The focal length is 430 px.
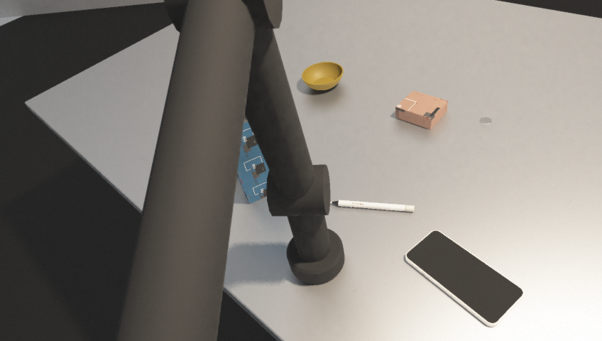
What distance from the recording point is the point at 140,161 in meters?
0.967

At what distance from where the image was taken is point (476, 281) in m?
0.618

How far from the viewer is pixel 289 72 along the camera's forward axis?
113.2 centimetres

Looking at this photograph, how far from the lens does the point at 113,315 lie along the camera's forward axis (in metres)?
1.570

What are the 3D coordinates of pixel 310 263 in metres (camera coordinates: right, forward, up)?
(0.015, 0.657, -0.142)

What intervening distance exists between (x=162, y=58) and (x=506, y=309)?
114.7 cm

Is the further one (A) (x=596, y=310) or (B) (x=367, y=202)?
(B) (x=367, y=202)

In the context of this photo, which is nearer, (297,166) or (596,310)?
(297,166)

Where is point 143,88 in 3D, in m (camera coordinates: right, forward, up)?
(-0.441, 1.204, 0.230)

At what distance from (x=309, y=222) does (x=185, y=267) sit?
375 mm

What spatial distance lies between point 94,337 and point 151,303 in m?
1.548

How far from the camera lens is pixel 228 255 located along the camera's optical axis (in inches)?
29.03

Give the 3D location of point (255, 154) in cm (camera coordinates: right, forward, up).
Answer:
(-8.0, 75.0, 2.8)

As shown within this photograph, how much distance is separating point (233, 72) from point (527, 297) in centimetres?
53.6

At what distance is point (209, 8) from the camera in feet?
0.965

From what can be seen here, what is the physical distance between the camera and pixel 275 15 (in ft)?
1.106

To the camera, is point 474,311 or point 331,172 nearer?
point 474,311

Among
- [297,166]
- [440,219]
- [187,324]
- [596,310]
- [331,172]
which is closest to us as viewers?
[187,324]

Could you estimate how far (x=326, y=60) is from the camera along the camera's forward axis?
114.7 centimetres

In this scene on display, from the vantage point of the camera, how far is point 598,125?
80.9 centimetres

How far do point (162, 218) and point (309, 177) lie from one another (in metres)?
0.309

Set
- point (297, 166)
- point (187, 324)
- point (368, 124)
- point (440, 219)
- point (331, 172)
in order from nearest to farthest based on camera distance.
point (187, 324) < point (297, 166) < point (440, 219) < point (331, 172) < point (368, 124)

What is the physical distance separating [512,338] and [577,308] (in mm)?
100
